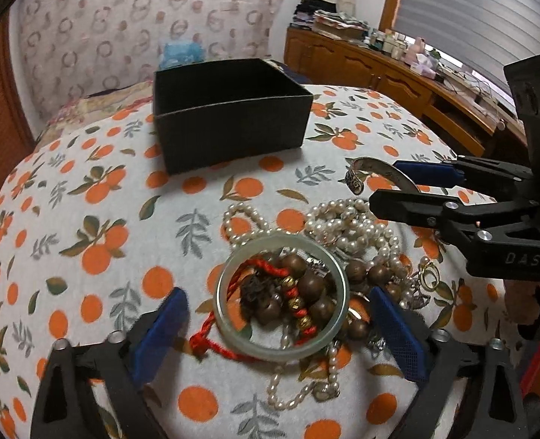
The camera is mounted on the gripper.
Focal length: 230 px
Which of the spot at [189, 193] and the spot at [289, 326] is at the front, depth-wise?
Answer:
The spot at [289, 326]
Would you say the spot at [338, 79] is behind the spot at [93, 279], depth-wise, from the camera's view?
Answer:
Yes
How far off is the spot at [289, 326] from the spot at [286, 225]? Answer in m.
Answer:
0.069 m
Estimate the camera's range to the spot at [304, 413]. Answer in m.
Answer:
0.088 m
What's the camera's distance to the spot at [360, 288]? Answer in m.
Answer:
0.123 m
